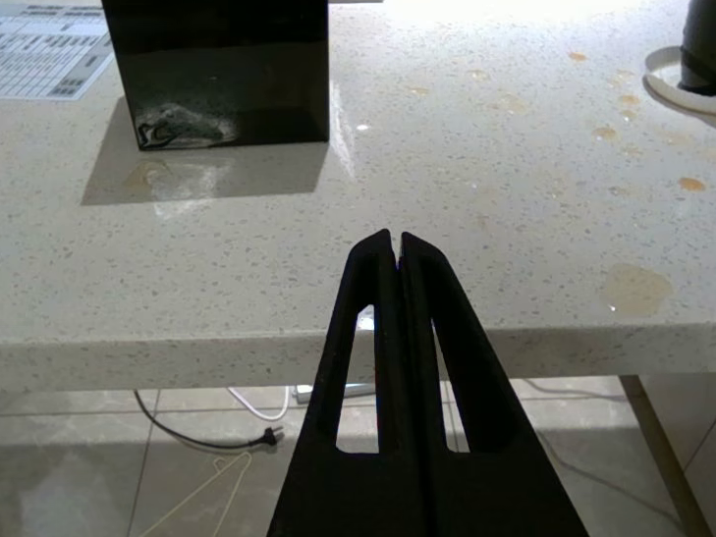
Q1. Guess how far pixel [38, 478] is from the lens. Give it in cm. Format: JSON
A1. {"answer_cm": 117.9}

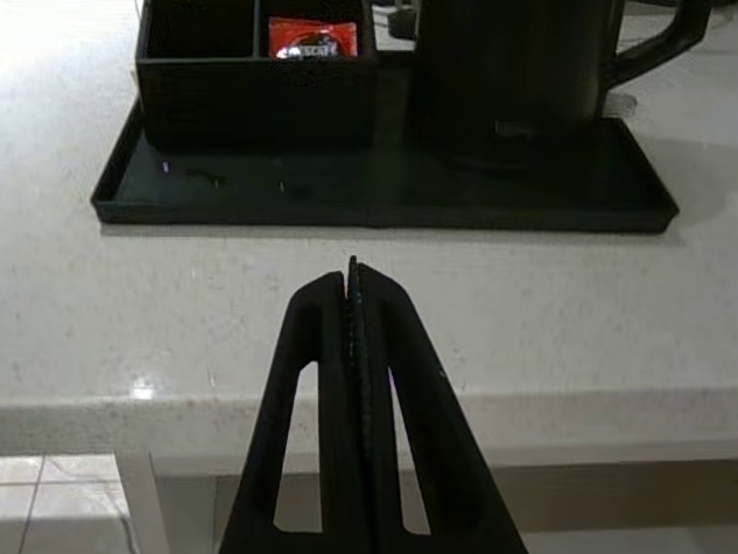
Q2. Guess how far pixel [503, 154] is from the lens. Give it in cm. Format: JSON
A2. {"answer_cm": 51.5}

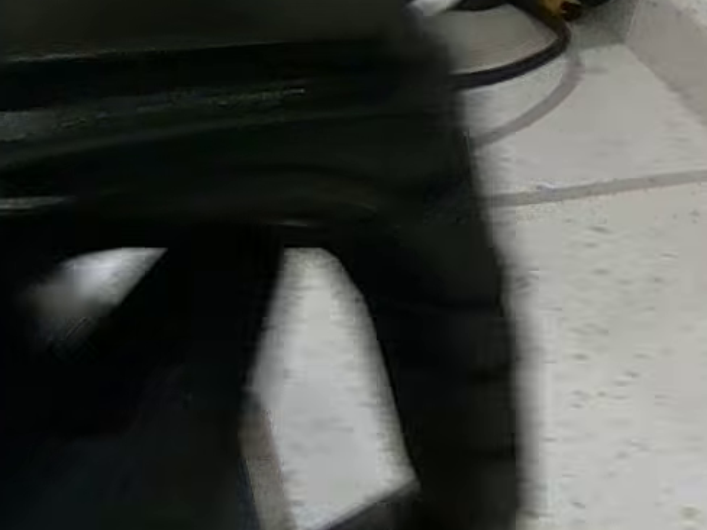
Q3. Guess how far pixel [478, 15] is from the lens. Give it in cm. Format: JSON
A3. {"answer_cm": 45.9}

